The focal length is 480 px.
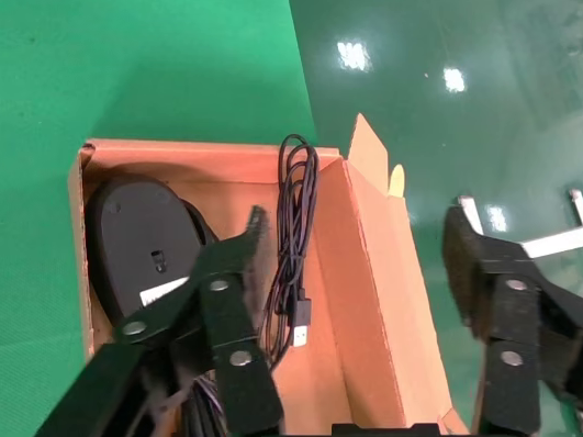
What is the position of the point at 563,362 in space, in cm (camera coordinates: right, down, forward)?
(6.2, 3.3, 10.4)

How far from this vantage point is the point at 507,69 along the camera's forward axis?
224.6 cm

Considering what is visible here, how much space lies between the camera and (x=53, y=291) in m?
0.274

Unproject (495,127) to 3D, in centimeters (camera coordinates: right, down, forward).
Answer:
(88.5, -39.2, 200.5)

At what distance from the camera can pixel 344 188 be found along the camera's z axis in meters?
0.353

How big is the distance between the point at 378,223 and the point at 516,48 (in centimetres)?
244.5

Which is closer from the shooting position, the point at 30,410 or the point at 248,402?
the point at 248,402

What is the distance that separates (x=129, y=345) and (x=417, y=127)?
1.693 metres

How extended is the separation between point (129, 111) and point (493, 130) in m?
1.955

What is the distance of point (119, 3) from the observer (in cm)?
34.8

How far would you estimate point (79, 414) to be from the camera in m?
0.084

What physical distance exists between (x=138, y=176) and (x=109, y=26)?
0.430 ft

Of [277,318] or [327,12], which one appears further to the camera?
[327,12]

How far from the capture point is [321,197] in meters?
0.373

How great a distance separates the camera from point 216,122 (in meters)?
0.368

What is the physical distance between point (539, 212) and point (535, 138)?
1.314 ft

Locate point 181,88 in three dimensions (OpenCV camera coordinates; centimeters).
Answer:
(-8.1, -9.6, 35.9)

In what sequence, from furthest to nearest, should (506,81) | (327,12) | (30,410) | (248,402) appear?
(506,81), (327,12), (30,410), (248,402)

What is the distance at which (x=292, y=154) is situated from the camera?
1.058ft

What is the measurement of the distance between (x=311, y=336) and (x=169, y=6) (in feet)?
0.900

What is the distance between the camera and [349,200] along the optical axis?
0.348 metres

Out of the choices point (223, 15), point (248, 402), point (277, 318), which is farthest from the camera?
point (223, 15)
